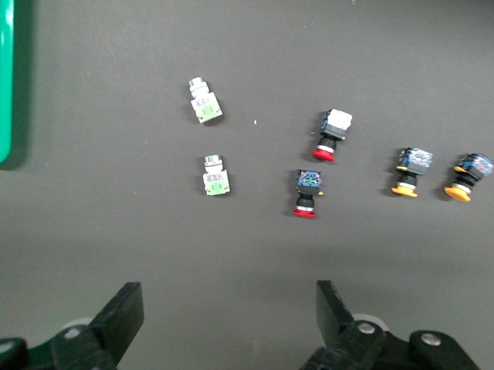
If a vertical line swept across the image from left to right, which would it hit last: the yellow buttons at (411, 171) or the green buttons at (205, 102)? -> the yellow buttons
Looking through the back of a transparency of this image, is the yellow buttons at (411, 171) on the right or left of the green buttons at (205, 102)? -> left
